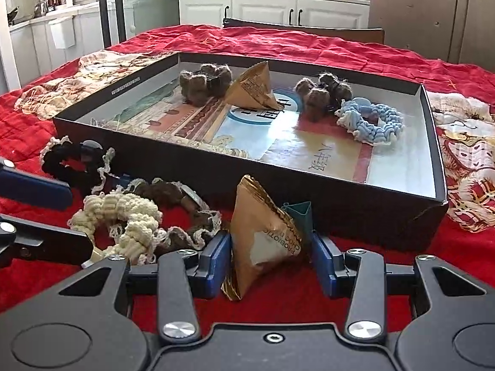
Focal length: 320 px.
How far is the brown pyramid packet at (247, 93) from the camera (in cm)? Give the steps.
Real size ≈ 4.9 cm
Opposite edges: (224, 101), (270, 86)
Size in pixels = √((270 − 224)² + (101 − 86)²) = 48 px
Distance from the camera = focal length × real size ÷ size in pixels = 320 × 4.9 ÷ 48 = 32.7 cm
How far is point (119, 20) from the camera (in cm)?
171.9
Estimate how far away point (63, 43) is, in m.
2.343
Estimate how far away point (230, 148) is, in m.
0.263
